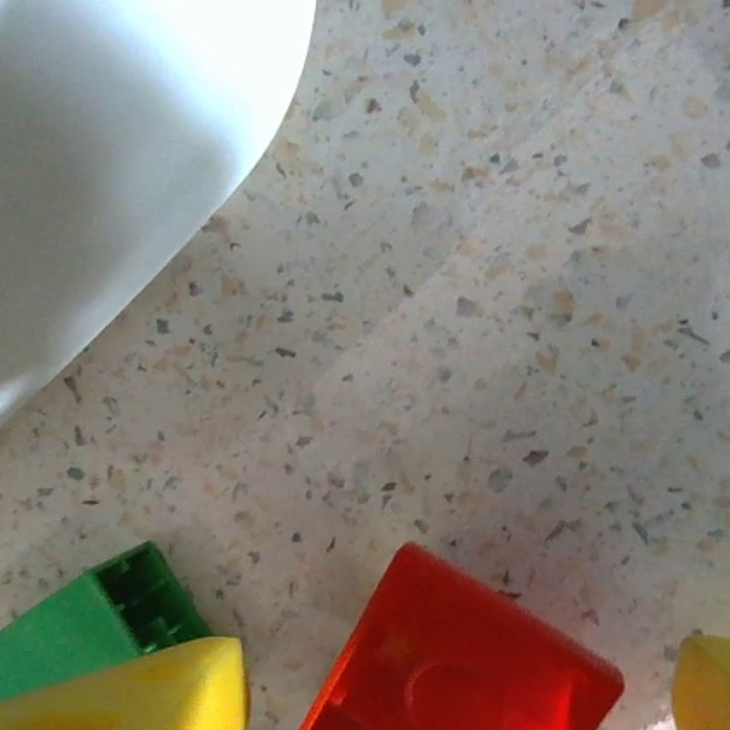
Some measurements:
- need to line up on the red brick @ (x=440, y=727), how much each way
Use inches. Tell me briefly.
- Move 0.1 inches to the left and 0.0 inches down.
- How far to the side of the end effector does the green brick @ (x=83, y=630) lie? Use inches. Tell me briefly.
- Approximately 2.3 inches to the left.
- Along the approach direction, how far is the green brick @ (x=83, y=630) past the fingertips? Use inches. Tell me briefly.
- Something like 0.5 inches.
